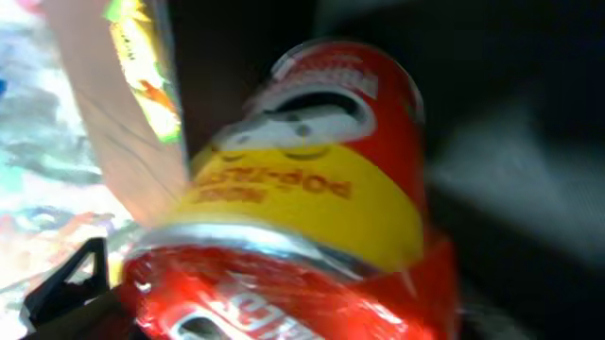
jaw alignment to the can at (x=295, y=221): Left 0.000 m, up 0.038 m.
